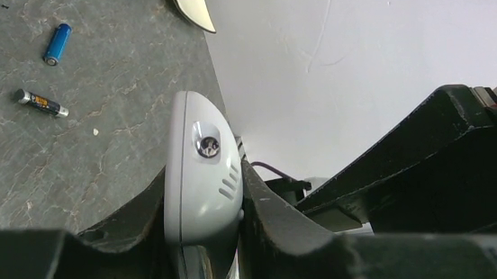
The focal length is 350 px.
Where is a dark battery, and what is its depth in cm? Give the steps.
Pixel: (40, 103)
Edge pixels: (15, 94), (67, 113)
Apparent size = √((67 - 15)² + (113 - 94)²) = 55 px
Real size ≈ 4.2 cm
Distance = focal length × real size / apparent size = 350 × 4.2 / 55 = 26.7 cm
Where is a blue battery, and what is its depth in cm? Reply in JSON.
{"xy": [53, 53], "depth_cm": 27.4}
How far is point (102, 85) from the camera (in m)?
0.342
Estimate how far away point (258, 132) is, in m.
0.802
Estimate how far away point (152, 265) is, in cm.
7.4
